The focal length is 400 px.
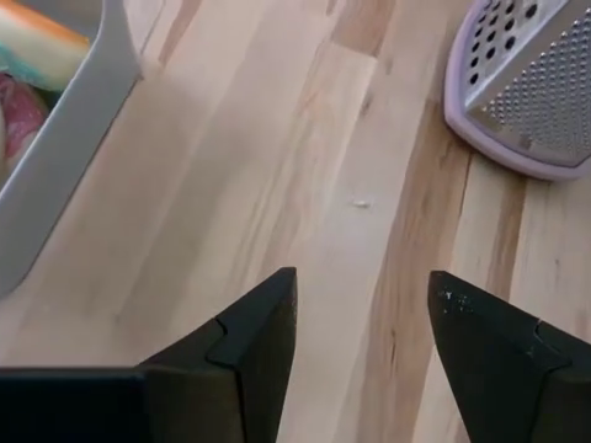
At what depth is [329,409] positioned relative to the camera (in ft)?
0.782

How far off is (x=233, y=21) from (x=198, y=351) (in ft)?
1.056

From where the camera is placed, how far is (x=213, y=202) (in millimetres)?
278

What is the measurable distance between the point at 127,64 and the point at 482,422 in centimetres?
26.9

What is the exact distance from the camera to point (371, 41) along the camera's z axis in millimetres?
332

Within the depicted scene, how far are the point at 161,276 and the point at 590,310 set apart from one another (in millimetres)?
295

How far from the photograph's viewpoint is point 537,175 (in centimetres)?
28.4

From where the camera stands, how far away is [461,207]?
0.934 feet

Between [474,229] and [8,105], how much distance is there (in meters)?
0.299

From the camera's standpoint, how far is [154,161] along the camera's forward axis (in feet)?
0.932

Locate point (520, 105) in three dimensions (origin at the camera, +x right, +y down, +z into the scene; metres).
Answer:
(0.148, -0.077, 0.249)

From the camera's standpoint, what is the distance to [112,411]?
0.036 metres

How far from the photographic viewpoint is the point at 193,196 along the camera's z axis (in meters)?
0.278

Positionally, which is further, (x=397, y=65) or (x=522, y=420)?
(x=397, y=65)

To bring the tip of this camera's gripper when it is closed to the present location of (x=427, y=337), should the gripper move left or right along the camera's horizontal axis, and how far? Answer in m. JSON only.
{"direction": "right", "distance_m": 0.067}

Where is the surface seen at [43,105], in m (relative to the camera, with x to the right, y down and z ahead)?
(-0.147, -0.068, 0.246)

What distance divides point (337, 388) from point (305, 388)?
0.065 feet

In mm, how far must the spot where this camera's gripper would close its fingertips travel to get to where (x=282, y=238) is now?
166

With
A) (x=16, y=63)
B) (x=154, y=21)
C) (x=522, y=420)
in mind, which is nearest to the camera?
(x=522, y=420)

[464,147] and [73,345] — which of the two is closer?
[73,345]

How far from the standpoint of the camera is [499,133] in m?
0.275

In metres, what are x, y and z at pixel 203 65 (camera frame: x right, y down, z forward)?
(-0.070, -0.119, 0.312)

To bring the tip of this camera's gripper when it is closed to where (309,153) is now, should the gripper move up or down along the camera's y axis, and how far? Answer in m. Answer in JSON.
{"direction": "up", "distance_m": 0.070}

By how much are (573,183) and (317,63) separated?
0.226 metres

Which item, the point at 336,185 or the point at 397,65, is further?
the point at 397,65

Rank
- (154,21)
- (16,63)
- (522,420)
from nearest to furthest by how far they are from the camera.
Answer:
(522,420) → (16,63) → (154,21)

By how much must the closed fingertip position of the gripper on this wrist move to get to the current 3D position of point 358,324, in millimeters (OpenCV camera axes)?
(22, 47, 148)
